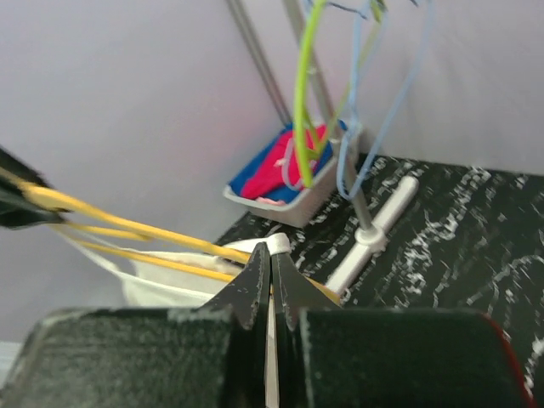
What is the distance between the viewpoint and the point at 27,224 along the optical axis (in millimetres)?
302

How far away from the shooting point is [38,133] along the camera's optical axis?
2.227ft

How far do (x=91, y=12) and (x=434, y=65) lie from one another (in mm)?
706

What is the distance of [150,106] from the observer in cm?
80.3

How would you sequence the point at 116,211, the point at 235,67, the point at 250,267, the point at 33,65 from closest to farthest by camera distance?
the point at 250,267, the point at 33,65, the point at 116,211, the point at 235,67

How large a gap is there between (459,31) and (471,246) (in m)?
0.373

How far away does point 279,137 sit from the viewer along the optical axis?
3.259ft

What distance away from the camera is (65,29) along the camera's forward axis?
666 millimetres

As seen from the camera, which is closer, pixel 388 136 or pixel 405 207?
pixel 405 207

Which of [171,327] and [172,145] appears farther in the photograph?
[172,145]

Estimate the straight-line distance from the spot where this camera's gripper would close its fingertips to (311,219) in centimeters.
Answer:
68.1

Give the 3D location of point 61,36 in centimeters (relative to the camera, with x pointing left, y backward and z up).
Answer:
(43.3, -66.6, 34.5)

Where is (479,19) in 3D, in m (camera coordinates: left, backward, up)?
(-0.331, -0.533, 0.304)

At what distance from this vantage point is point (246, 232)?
90.2 centimetres

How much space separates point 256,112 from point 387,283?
629 millimetres

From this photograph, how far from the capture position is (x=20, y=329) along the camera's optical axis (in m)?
0.736

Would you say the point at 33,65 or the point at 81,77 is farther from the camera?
the point at 81,77

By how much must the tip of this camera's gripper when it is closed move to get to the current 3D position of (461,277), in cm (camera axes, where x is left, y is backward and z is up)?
(-31.3, -40.3, -9.8)

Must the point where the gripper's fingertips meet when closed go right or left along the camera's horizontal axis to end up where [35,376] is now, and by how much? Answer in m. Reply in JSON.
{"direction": "left", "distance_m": 0.020}

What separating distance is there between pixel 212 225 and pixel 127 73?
43.4 centimetres

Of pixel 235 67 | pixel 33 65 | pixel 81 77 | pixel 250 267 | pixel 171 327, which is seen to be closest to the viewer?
pixel 171 327

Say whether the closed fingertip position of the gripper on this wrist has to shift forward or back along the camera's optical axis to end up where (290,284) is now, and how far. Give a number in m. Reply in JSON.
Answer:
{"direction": "back", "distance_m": 0.054}

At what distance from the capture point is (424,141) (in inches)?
30.55

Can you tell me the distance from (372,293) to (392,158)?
41.6 cm

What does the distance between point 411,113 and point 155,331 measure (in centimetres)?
81.0

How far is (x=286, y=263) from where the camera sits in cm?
11.5

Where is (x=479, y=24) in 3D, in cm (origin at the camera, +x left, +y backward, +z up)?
(-33.3, -53.7, 29.9)
